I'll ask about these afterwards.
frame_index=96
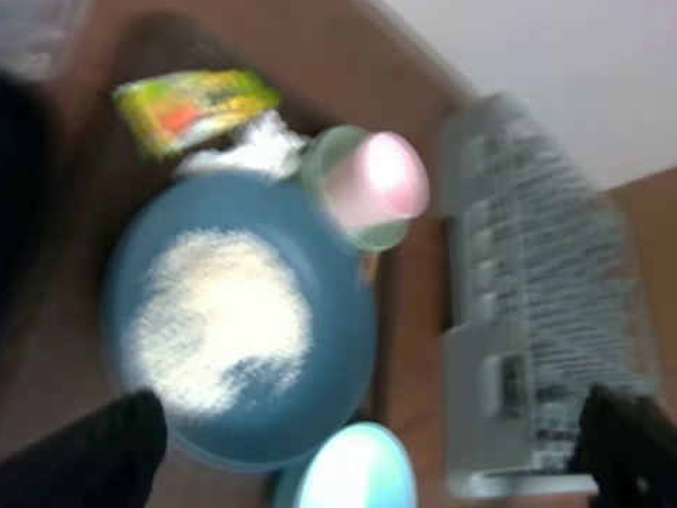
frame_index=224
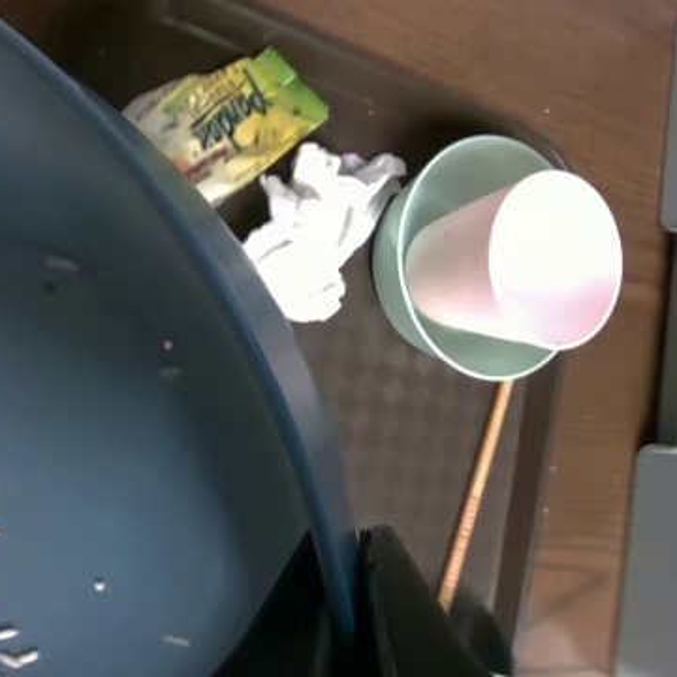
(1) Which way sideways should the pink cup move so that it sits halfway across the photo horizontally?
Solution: left
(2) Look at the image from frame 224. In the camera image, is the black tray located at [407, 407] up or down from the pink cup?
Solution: down
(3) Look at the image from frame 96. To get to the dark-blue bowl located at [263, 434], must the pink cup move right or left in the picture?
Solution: left
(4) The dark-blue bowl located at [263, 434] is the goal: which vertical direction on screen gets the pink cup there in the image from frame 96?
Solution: down
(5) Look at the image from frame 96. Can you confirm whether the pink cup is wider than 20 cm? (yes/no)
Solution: no
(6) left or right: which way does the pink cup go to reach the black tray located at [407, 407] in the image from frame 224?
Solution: left
